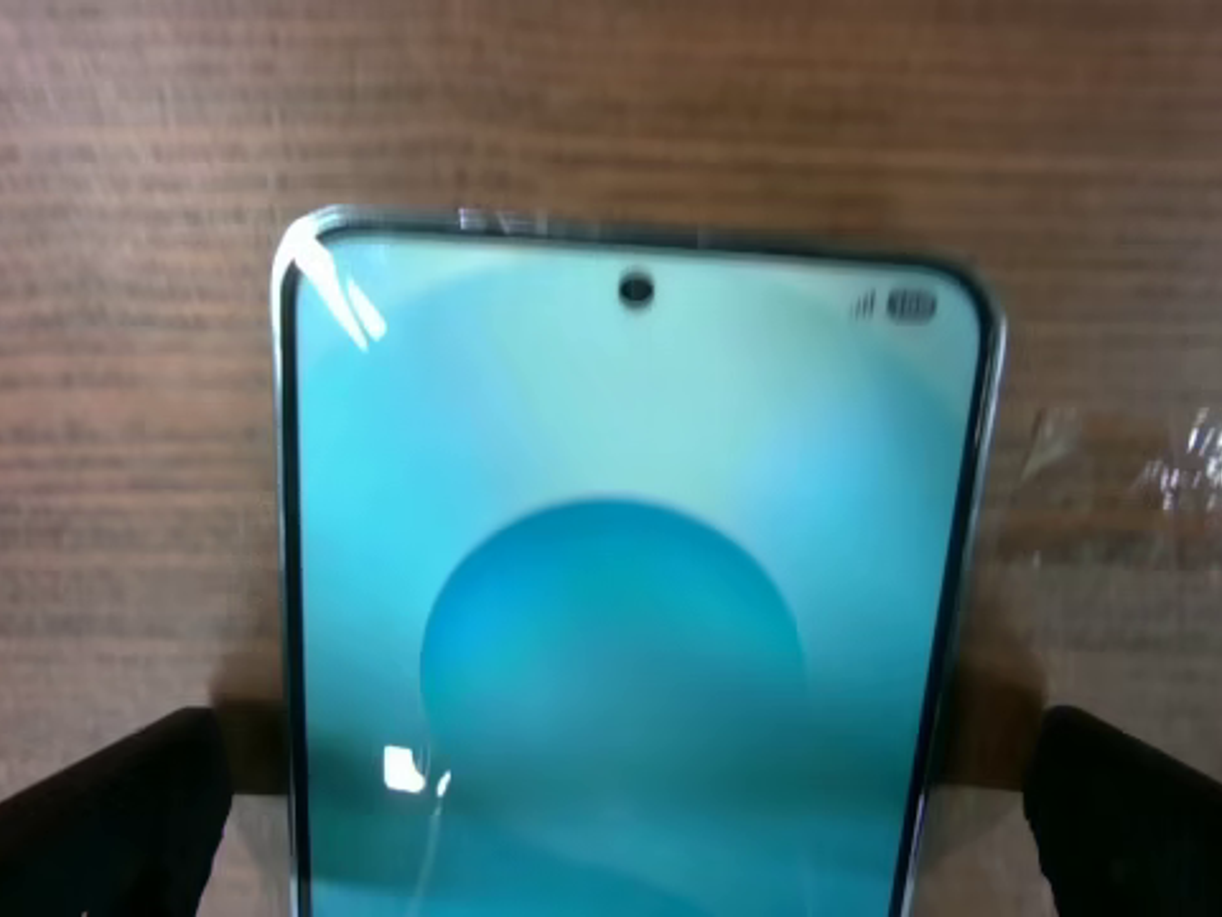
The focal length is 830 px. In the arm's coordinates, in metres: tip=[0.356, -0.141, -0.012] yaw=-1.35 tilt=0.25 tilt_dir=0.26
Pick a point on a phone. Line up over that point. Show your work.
Phone: pixel (622, 780)
Going straight down, the gripper lands at: (628, 752)
Gap right in the picture ≈ -0.001 m
Gap up in the picture ≈ -0.004 m
Picture right, in the arm's axes = (cos(yaw), sin(yaw)) = (cos(-1.35), sin(-1.35)) = (0.219, -0.976)
Picture up, in the arm's axes = (-sin(yaw), cos(yaw)) = (0.976, 0.219)
Move = gap right × picture right + gap up × picture up = -0.001 × (0.219, -0.976) + (-0.004) × (0.976, 0.219) = (-0.004, 0.000) m
Goal = tip + move = (0.356, -0.141) + (-0.004, 0.000) = (0.352, -0.141) m
Distance to move = √((-0.004)² + 0.000²) = 0.004 m
Lined up to begin with (within 0.02 m)? 0.004 < 0.02, so yes
